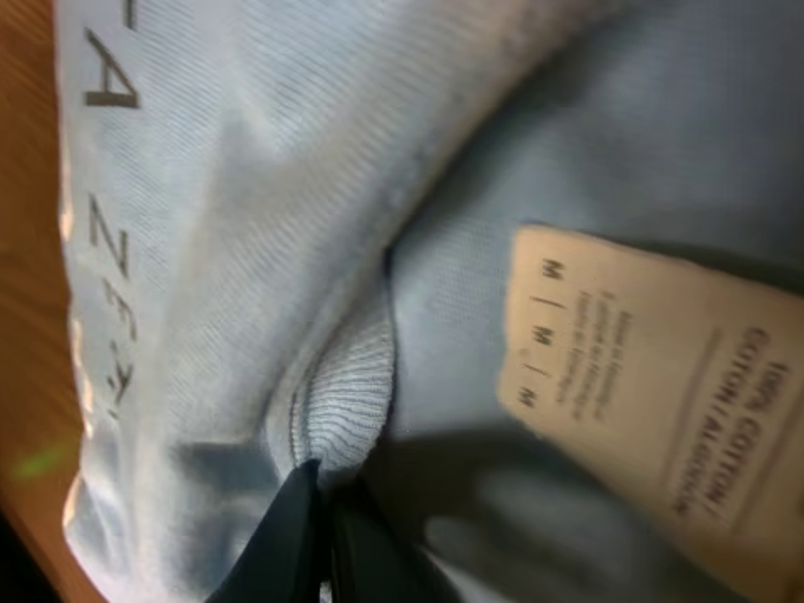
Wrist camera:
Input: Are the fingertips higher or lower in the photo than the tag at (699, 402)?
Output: lower
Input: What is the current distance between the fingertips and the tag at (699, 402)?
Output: 6.0 cm
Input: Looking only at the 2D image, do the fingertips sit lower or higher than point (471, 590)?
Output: higher
